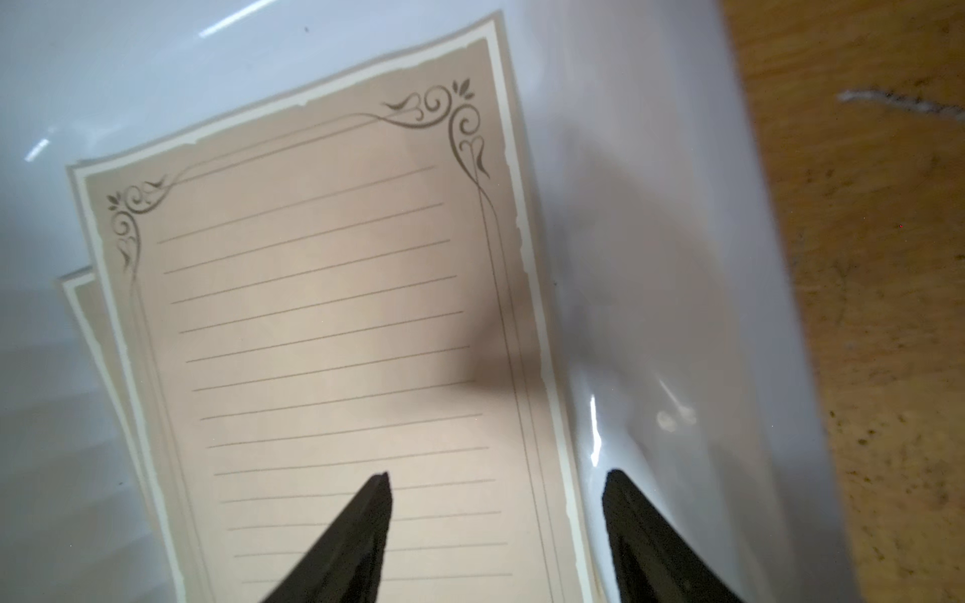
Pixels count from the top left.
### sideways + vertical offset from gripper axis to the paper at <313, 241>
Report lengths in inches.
3 left / 2 up

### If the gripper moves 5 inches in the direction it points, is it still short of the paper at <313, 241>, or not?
No

